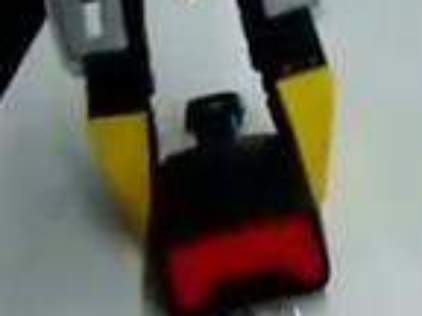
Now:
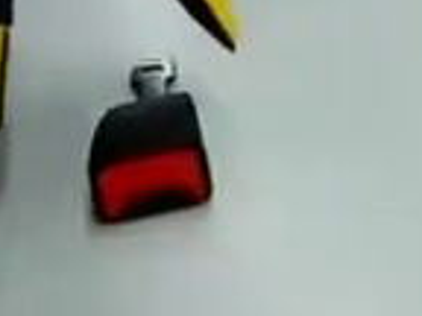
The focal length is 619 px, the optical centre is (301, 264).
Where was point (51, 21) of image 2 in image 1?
hidden
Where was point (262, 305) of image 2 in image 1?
out of view
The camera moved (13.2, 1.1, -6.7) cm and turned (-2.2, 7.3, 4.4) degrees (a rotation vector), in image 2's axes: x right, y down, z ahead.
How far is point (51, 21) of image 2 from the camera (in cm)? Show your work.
Same point in image 1: hidden, so can't triangulate
Depth by eye ≈ 48.8 cm
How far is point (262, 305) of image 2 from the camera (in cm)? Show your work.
Same point in image 1: out of view, so can't triangulate
Depth by eye ≈ 21.5 cm
